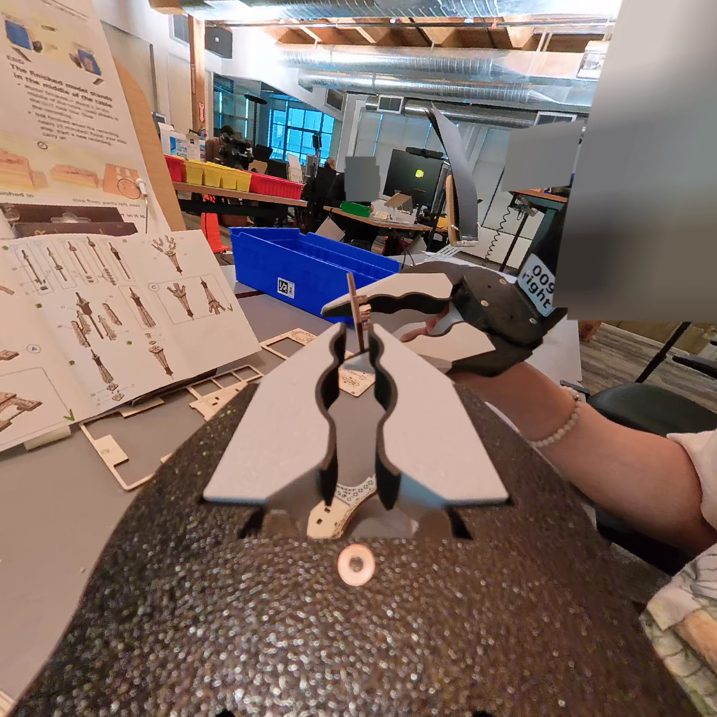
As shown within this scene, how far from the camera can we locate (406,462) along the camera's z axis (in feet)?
0.235

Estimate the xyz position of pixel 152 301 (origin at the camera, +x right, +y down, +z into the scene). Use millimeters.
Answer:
(-214, -59, 313)

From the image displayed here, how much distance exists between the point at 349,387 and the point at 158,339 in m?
0.213

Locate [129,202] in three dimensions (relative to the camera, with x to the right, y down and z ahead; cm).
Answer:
(-26.6, -18.1, 34.9)

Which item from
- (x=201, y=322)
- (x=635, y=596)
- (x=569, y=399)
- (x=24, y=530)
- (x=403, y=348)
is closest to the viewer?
(x=403, y=348)

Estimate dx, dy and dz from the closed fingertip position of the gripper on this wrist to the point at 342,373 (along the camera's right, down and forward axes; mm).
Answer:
(-22, 34, 255)

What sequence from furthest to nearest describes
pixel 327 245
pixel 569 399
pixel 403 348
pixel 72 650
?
pixel 327 245 → pixel 569 399 → pixel 403 348 → pixel 72 650

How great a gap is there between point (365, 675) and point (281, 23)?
7.493 metres

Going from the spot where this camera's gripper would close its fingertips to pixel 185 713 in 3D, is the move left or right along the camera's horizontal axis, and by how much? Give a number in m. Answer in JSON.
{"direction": "left", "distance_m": 0.021}

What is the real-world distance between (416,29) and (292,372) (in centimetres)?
711.0

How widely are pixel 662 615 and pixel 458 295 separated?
0.861 ft

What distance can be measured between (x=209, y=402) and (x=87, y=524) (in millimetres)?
132

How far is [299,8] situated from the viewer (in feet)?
11.956

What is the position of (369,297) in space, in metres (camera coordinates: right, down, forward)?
(0.007, -0.039, 0.189)

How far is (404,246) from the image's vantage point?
4.400 metres

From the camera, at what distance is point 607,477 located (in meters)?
0.294

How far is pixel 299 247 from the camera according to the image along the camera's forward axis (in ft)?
2.473

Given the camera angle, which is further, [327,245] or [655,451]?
[327,245]

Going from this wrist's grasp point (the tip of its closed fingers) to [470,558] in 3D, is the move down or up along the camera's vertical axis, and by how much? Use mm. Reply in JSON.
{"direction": "down", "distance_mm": 48}

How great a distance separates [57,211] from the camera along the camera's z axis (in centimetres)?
29.3

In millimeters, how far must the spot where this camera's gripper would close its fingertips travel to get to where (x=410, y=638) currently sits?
123

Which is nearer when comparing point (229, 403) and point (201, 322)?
point (229, 403)

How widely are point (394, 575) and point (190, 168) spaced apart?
2038 millimetres

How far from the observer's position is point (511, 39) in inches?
158.58

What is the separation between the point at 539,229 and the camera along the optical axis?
2543 mm

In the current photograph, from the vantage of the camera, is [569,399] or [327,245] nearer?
[569,399]

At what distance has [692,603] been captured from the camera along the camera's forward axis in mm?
201
